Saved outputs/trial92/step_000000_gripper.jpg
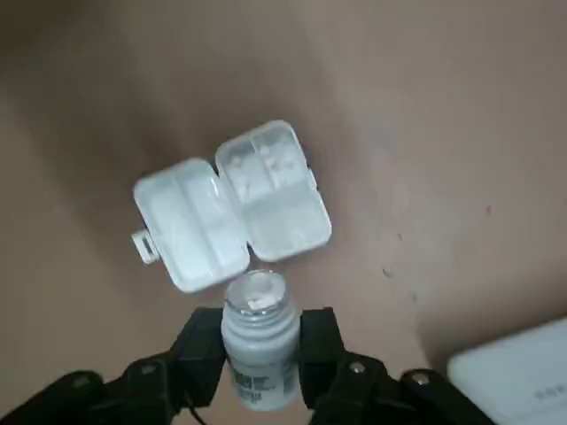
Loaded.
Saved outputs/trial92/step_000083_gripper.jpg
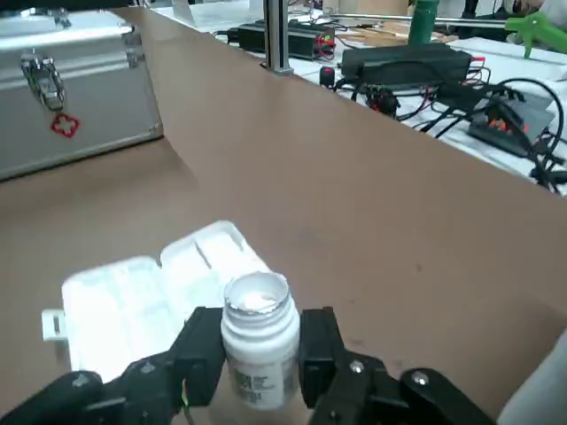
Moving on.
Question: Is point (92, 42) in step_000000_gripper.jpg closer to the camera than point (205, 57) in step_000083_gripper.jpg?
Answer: yes

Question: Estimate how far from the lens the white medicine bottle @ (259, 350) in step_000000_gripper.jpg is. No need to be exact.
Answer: roughly 0.12 m

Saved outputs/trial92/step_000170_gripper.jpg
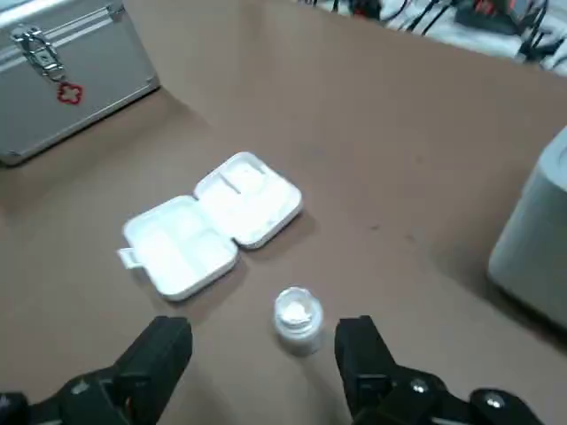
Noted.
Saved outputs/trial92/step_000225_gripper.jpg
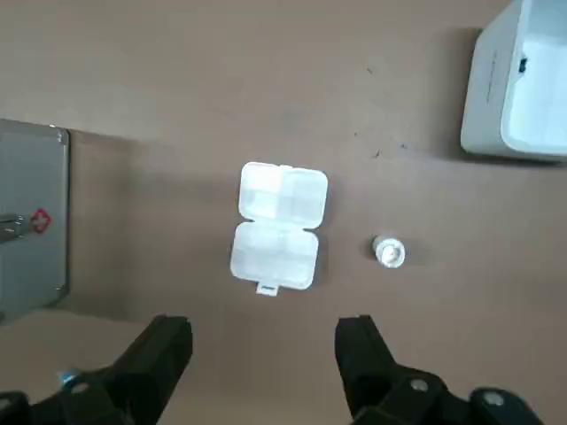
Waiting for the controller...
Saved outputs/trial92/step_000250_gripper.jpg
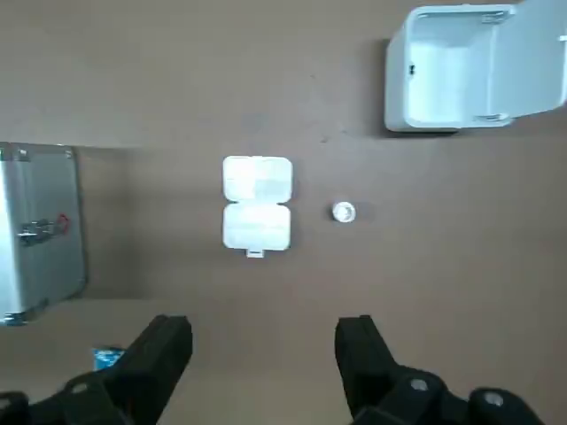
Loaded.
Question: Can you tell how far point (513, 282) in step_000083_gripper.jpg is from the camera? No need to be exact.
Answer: roughly 0.31 m

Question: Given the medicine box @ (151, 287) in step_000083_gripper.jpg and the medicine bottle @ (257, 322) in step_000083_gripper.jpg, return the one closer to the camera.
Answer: the medicine bottle

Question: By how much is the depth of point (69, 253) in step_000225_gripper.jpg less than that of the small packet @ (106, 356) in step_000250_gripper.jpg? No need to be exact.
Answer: 0.13 m

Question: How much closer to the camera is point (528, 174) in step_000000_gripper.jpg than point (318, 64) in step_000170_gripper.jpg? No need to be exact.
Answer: 0.23 m

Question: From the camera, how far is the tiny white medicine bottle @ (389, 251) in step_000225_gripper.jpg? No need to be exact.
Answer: roughly 0.40 m

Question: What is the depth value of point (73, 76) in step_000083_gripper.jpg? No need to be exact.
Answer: roughly 0.42 m

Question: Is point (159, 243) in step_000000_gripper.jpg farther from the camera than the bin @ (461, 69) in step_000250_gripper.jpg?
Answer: no

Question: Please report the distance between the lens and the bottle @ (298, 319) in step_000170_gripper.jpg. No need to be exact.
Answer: roughly 0.22 m

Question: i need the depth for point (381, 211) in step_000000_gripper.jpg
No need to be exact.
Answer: roughly 0.31 m

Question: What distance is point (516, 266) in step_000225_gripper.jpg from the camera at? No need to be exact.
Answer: roughly 0.43 m

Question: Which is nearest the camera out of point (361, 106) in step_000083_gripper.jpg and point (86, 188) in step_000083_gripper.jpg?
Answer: point (86, 188) in step_000083_gripper.jpg

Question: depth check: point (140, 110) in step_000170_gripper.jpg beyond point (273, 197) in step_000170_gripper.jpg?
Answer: yes

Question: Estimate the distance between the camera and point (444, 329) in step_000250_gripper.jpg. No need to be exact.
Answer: roughly 0.61 m

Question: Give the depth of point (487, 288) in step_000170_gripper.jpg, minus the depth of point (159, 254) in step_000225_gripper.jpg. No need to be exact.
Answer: -0.22 m

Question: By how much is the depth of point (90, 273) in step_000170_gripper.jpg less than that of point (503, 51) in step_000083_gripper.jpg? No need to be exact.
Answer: 0.58 m

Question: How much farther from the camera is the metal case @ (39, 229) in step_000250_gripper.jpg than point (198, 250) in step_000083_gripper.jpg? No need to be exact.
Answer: 0.15 m

